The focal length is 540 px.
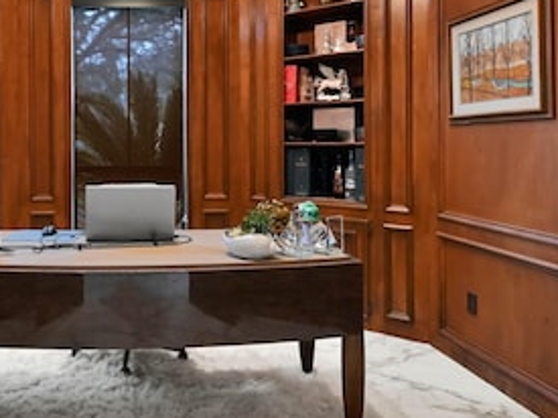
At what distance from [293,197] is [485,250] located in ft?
4.37

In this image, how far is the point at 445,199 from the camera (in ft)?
11.8

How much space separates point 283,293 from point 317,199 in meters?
1.87

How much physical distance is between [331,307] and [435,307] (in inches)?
62.1

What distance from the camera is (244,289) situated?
7.14 feet

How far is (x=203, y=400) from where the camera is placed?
8.78 feet

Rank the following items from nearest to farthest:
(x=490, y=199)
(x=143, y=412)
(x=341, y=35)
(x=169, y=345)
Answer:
(x=169, y=345)
(x=143, y=412)
(x=490, y=199)
(x=341, y=35)

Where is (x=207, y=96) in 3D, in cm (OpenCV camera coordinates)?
(-57, -88, 418)

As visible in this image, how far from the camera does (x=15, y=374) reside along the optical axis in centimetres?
275

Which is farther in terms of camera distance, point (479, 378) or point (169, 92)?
point (169, 92)

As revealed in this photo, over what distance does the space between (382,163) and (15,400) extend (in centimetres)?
261

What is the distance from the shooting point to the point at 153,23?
409 centimetres

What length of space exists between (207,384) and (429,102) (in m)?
2.13

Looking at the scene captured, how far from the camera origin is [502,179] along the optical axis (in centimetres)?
312

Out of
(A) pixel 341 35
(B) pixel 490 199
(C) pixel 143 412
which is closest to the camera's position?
(C) pixel 143 412

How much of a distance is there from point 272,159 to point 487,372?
1817mm

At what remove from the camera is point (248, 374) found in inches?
119

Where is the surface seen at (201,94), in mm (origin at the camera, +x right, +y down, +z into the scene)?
(-618, -898, 4172)

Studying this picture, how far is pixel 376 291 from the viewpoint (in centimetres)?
395

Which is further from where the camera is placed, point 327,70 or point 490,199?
point 327,70

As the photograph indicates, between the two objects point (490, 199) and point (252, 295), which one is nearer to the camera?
point (252, 295)

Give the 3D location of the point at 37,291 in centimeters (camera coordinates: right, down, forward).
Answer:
(-91, 32, 195)

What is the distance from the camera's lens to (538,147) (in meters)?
2.86
